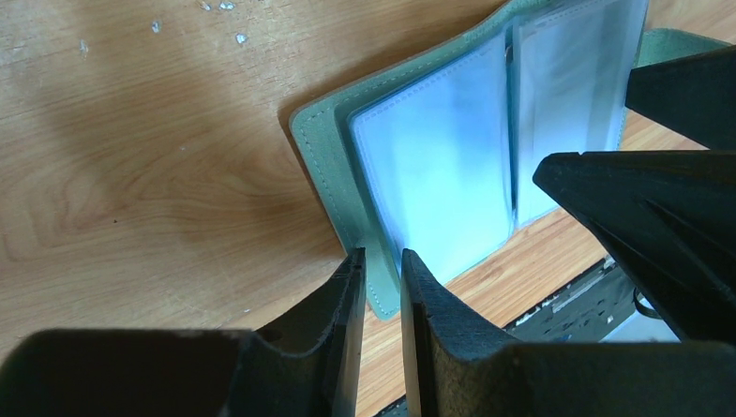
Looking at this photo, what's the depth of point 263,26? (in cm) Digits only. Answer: 9.9
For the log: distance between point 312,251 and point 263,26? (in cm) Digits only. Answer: 7.3
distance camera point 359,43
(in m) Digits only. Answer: 0.114
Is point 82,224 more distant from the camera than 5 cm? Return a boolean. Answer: true
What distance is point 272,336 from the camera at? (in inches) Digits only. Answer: 2.8
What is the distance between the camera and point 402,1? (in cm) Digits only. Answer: 11.4
